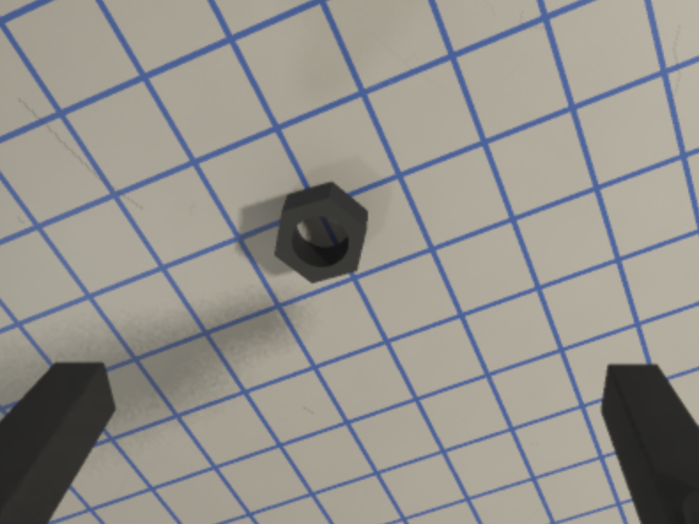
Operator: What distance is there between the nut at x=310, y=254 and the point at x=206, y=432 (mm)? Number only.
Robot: 68
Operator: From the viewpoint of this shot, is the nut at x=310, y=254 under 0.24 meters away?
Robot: yes
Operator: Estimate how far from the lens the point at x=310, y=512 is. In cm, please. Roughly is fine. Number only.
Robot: 21
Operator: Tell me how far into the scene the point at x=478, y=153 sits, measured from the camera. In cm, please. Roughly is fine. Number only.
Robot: 16
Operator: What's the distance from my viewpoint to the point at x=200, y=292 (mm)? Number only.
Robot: 178
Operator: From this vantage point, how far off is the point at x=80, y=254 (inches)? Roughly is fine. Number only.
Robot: 7
